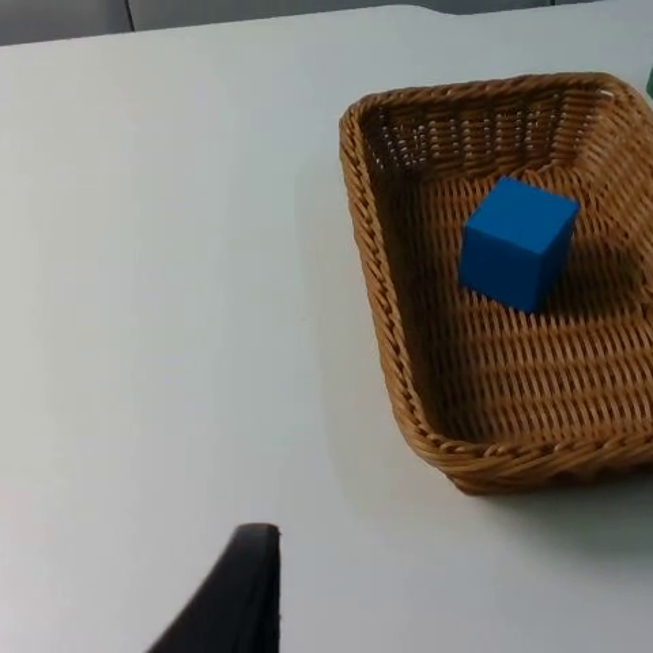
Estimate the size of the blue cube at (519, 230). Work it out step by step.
Physical span ≈ 7.1 cm
Endpoints: (494, 299), (535, 187)
Span in the image = √((535 − 494)² + (299 − 187)²) = 119 px
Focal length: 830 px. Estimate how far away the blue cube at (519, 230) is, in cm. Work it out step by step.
Depth = focal length × physical span ÷ span in the image = 830 × 7.1 ÷ 119 = 49.5 cm
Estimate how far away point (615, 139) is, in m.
0.559
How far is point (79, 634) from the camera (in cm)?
40.9
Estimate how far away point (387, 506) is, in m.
0.444
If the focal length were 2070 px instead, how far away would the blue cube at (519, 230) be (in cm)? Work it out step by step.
Depth = focal length × physical span ÷ span in the image = 2070 × 7.1 ÷ 119 = 123.5 cm
